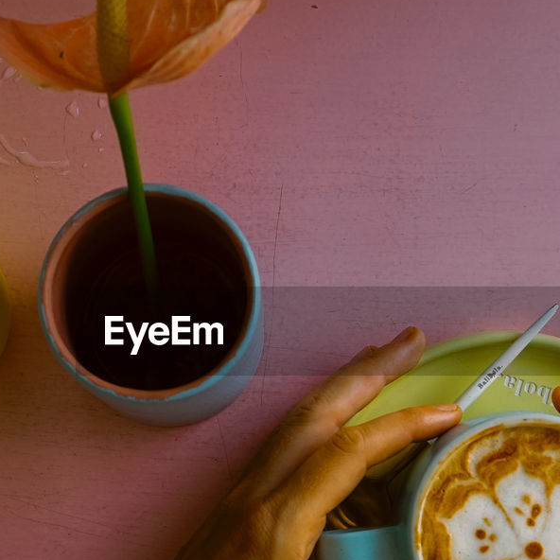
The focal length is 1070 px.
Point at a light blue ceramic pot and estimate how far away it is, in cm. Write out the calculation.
Location: (179, 396)
Opposite edges: (70, 219), (225, 406)
Apparent span = sqrt((225 - 70)**2 + (406 - 219)**2) = 243 px
Real span ~ 8.4 cm
Distance from the camera = focal length * real span / apparent span = 1070 * 8.4 / 243 = 37.0 cm
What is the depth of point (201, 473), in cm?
44.9
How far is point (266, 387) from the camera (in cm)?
45.5
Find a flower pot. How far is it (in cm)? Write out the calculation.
Location: (128, 321)
Opposite edges: (87, 204), (222, 409)
Apparent span = sqrt((222 - 87)**2 + (409 - 204)**2) = 245 px
Real span ~ 9.3 cm
Distance from the camera = focal length * real span / apparent span = 1070 * 9.3 / 245 = 40.6 cm
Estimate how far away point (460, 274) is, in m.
0.460
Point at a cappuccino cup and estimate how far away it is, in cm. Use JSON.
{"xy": [515, 538], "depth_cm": 36.8}
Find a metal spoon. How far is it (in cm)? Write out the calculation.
Location: (377, 486)
Opposite edges: (341, 525), (556, 304)
Apparent span = sqrt((556 - 341)**2 + (525 - 304)**2) = 308 px
Real span ~ 12.0 cm
Distance from the camera = focal length * real span / apparent span = 1070 * 12.0 / 308 = 41.7 cm
